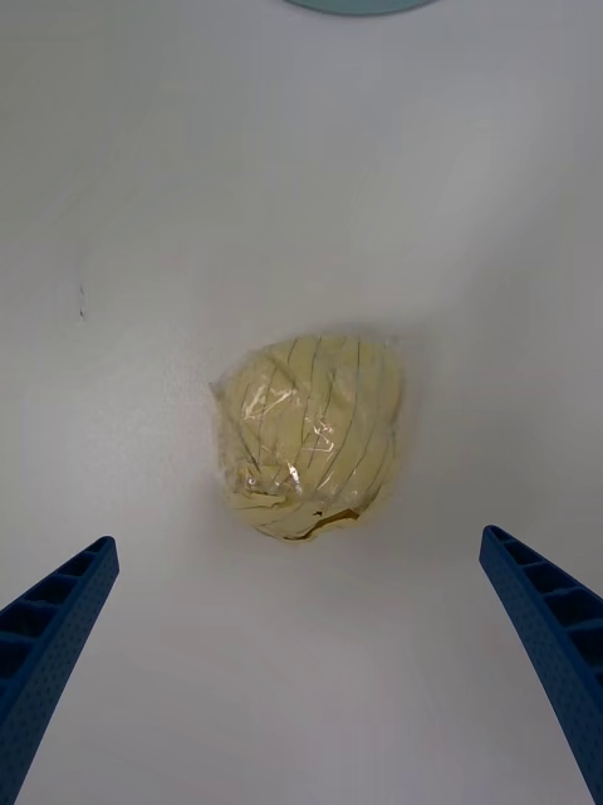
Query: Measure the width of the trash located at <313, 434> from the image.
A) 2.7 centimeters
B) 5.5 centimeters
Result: B) 5.5 centimeters
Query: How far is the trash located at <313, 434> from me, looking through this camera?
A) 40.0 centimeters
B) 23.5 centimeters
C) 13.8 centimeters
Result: C) 13.8 centimeters
